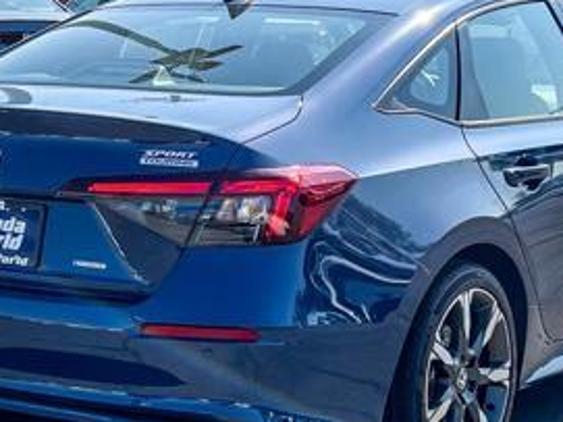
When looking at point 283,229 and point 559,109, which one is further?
point 559,109

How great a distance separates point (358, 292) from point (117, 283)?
664 millimetres

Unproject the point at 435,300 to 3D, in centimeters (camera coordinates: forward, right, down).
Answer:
(451, 45, 26)

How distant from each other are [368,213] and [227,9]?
132 centimetres

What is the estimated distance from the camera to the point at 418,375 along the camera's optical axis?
4472 millimetres

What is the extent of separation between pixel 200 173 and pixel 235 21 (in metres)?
1.25

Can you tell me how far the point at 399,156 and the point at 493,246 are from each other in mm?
496

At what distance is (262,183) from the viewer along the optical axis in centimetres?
405

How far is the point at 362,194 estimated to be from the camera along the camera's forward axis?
4.29 m

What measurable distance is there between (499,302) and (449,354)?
0.29 metres

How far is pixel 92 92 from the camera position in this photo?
462cm

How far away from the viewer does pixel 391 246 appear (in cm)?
434

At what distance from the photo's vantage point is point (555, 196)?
5.11m

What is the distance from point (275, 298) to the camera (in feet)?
13.3

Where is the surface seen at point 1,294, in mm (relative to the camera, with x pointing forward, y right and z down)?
(4264, -776, 230)

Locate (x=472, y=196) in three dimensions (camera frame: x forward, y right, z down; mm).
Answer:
(4682, 585, -45)

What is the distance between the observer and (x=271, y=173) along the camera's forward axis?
4072mm

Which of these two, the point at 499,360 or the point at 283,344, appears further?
the point at 499,360

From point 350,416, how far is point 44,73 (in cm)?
160

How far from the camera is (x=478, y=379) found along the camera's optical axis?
4.81 meters

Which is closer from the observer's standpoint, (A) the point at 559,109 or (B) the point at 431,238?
(B) the point at 431,238
